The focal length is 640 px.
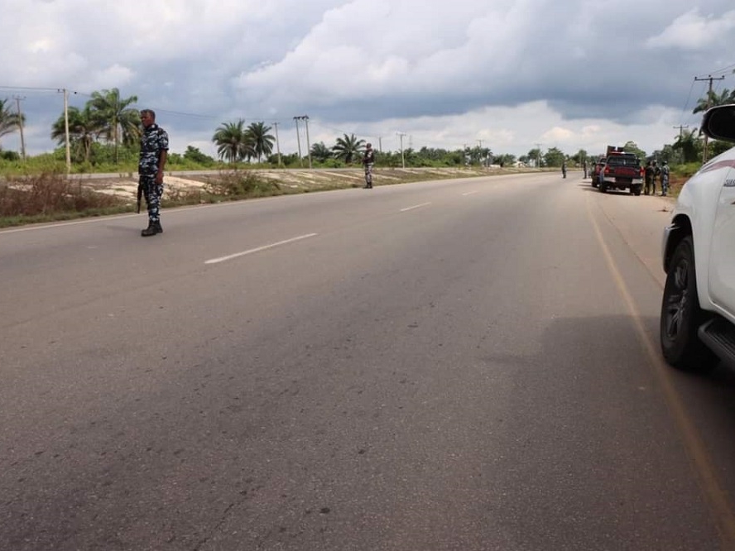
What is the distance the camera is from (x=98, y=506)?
2.70m

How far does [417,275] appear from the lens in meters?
7.80

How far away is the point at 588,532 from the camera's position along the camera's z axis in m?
2.61

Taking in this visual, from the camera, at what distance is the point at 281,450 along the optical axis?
322 cm

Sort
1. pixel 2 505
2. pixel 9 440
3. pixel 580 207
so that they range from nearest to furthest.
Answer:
pixel 2 505
pixel 9 440
pixel 580 207

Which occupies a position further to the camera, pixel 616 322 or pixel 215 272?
pixel 215 272

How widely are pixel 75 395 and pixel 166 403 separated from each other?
584mm

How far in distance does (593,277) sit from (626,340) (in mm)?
2906

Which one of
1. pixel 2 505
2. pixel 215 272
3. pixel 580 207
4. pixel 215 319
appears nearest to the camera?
pixel 2 505

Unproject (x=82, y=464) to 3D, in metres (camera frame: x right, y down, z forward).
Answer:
(-1.36, 0.90, 3.04)

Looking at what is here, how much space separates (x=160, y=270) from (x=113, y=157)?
55604mm

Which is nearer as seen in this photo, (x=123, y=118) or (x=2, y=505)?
(x=2, y=505)

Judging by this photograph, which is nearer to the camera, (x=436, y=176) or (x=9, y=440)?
(x=9, y=440)

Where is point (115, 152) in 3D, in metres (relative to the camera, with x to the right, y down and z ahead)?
(-22.95, -11.19, 57.94)

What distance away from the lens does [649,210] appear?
21.0 meters

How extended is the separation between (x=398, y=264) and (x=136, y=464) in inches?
229

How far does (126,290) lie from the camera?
6.64 metres

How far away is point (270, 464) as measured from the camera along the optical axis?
3.09m

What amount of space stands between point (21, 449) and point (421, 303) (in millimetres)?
3971

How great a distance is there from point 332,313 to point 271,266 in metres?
2.48

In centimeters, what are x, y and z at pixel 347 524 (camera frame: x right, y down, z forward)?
(-8, 102, 263)

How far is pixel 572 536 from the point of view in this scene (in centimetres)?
258

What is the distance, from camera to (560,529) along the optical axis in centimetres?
262
